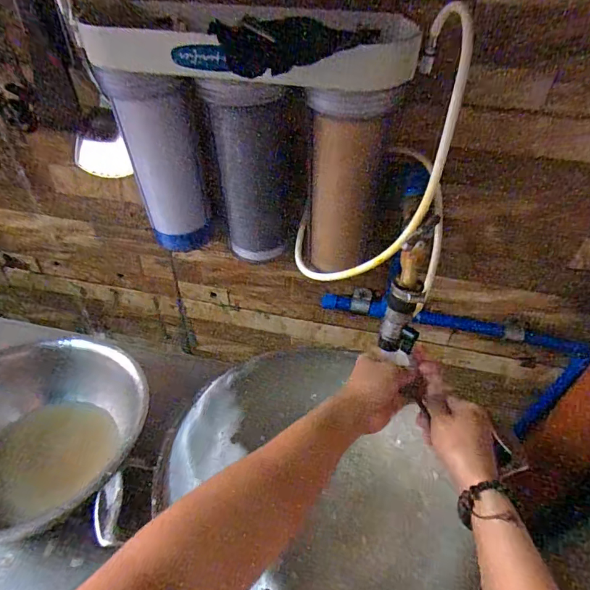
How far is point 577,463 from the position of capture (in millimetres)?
663

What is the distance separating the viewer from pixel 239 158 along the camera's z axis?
0.498m

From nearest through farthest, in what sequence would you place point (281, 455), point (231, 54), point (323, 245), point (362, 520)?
point (281, 455) → point (231, 54) → point (362, 520) → point (323, 245)

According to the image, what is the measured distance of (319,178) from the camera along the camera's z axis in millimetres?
482

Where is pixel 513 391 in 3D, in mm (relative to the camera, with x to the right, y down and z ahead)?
(371, 164, 717)

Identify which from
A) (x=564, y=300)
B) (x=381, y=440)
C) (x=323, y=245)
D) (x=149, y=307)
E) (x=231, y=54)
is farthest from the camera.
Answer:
(x=149, y=307)

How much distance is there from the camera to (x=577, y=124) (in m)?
0.521

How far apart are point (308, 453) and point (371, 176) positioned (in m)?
0.302

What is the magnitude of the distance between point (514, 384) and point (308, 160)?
1.726 feet

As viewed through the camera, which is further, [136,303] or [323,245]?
[136,303]

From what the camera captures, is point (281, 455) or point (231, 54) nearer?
point (281, 455)

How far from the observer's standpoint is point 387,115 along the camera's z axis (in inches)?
16.83

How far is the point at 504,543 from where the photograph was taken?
1.005 ft

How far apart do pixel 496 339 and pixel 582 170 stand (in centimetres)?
27.7

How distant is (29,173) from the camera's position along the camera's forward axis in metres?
0.680

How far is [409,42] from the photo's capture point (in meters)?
0.386

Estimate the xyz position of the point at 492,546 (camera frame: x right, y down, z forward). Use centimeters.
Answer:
(14.8, 18.8, 31.4)

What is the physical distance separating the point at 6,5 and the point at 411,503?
0.728 metres

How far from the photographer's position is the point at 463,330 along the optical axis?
69.4cm

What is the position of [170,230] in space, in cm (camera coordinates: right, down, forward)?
(-17.4, -9.0, 59.0)

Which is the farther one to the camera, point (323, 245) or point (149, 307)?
point (149, 307)

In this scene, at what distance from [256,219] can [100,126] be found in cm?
25.3

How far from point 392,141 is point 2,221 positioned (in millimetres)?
703
